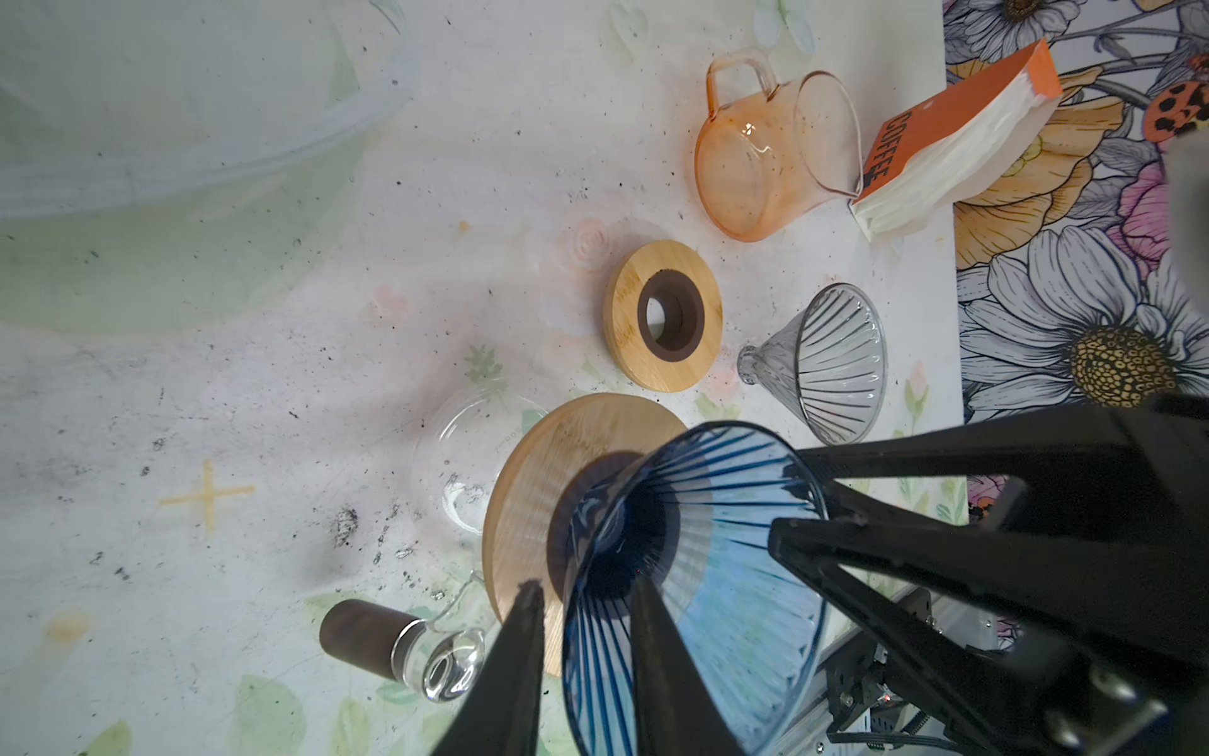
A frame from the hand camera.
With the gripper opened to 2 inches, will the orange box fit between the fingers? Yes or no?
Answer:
No.
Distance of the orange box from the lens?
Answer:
Approximately 15.3 inches.
